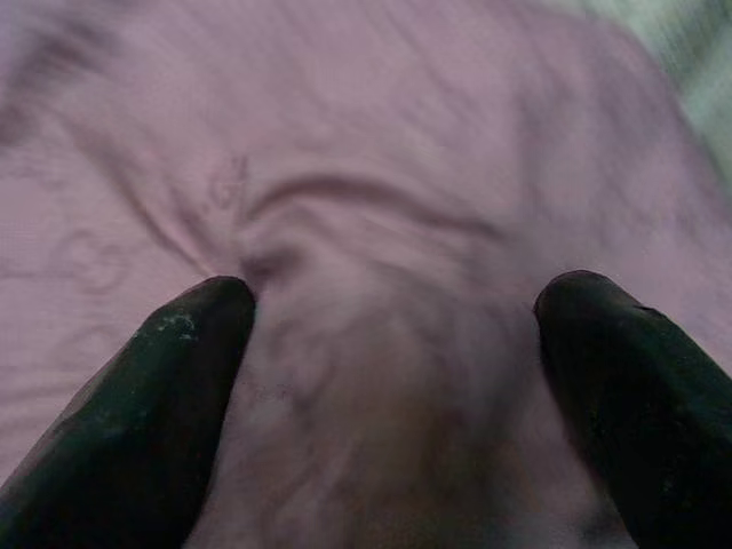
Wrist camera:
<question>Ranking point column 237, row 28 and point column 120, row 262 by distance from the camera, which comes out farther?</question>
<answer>Point column 237, row 28</answer>
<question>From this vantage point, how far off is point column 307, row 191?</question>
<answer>Around 10.4cm</answer>
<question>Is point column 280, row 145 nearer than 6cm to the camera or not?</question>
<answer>Nope</answer>
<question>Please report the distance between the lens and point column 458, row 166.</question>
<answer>Around 10.9cm</answer>
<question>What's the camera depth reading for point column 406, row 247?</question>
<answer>Around 10.0cm</answer>
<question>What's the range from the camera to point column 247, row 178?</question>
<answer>Around 10.8cm</answer>
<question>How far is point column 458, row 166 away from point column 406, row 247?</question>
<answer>Around 2.5cm</answer>
